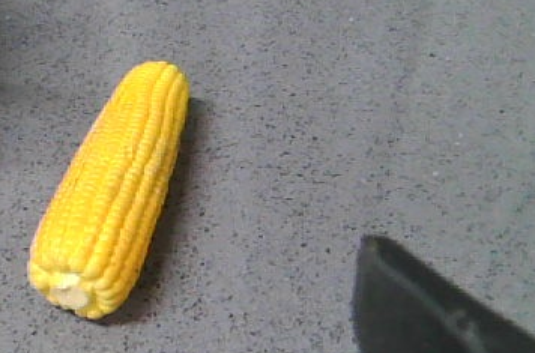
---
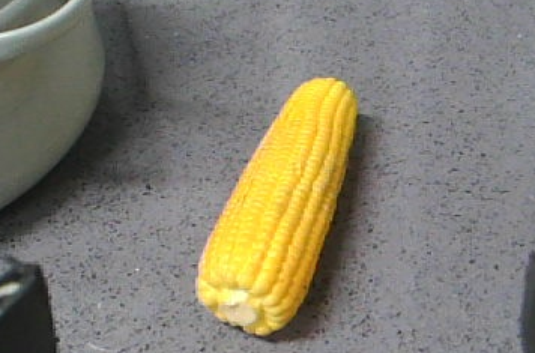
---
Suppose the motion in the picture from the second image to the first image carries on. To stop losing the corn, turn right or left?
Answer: left
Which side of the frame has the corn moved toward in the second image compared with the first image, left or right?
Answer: right
